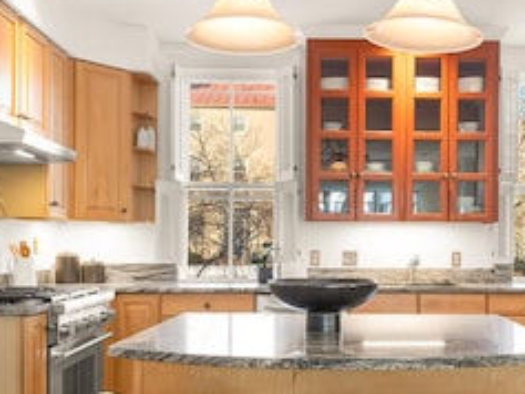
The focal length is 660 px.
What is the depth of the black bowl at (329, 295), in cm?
213.5
